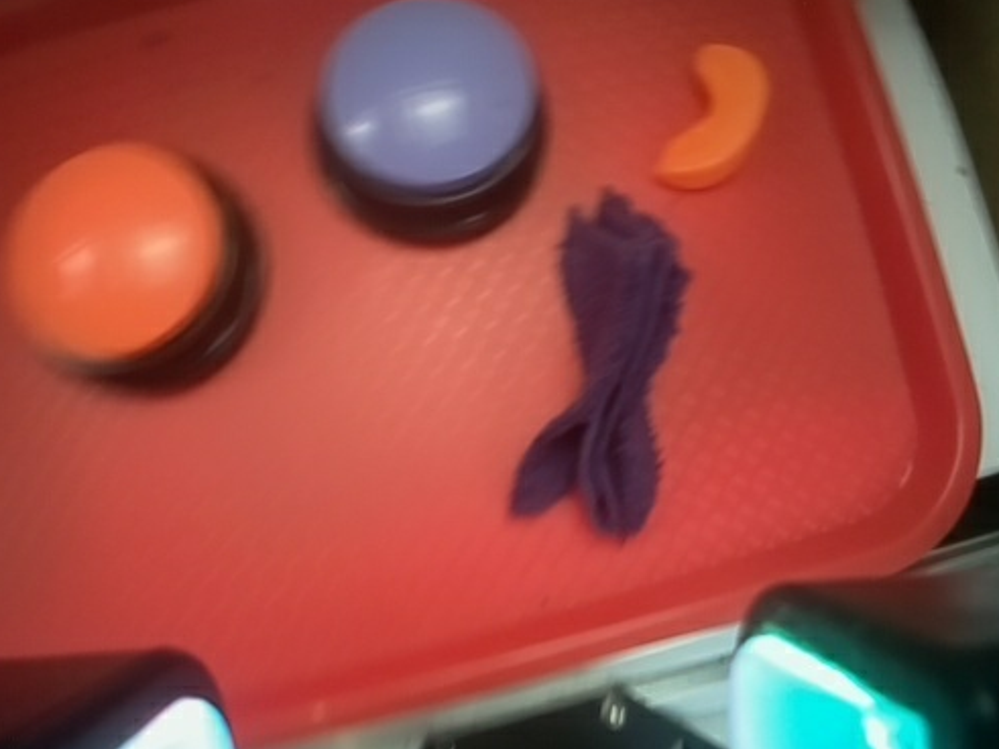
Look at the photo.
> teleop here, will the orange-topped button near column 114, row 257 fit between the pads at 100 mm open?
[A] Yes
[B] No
[A]
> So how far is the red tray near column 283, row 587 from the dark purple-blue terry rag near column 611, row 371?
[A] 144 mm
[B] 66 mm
[A]
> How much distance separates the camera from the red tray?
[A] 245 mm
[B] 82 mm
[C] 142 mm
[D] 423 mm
[A]
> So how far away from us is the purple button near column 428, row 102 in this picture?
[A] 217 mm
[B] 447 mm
[A]
